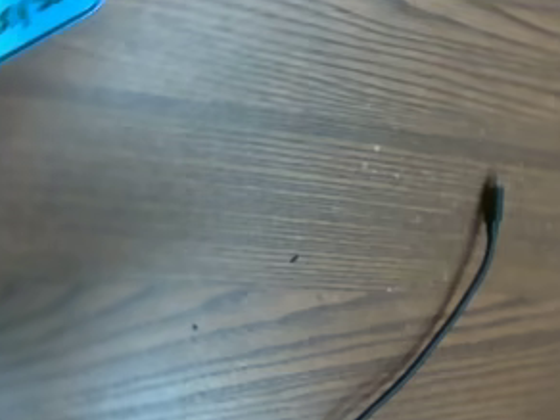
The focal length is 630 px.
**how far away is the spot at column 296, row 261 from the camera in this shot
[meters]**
0.327

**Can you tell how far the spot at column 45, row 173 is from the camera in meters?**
0.281

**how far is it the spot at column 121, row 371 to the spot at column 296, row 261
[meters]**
0.103

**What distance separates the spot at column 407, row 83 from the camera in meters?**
0.323

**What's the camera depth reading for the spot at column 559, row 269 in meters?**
0.381

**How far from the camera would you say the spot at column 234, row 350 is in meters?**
0.327

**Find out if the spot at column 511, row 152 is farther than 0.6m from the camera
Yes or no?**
No

